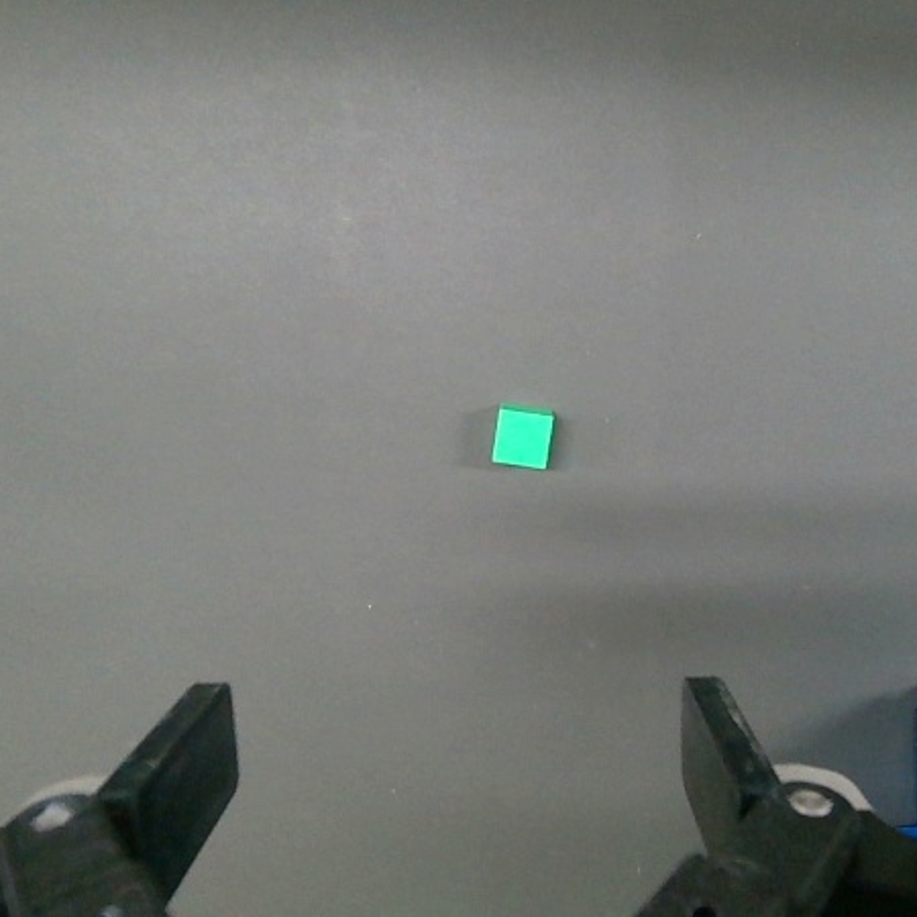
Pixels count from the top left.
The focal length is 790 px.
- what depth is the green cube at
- 52.2 cm
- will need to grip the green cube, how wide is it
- 3.8 cm
